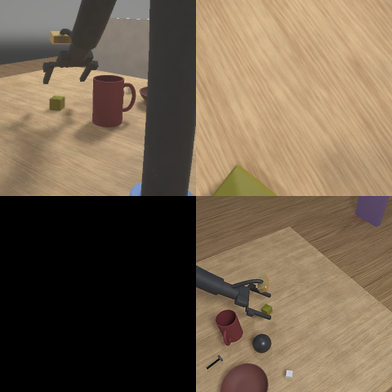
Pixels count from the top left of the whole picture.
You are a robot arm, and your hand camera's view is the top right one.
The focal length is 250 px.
### I want to know how far the spot at (350, 69) is from the camera. Give it in cm. Reply in plain English.
About 19.7 cm from the camera.

### I want to know how far the spot at (376, 187) is from the camera. Give it in cm. Reply in plain English.
About 17.0 cm from the camera.

### I want to know how far the spot at (372, 97) is from the camera. Give it in cm. Reply in plain English.
About 19.1 cm from the camera.

### I want to know how far the spot at (201, 103) is from the camera. Give it in cm. Reply in plain English.
About 17.8 cm from the camera.

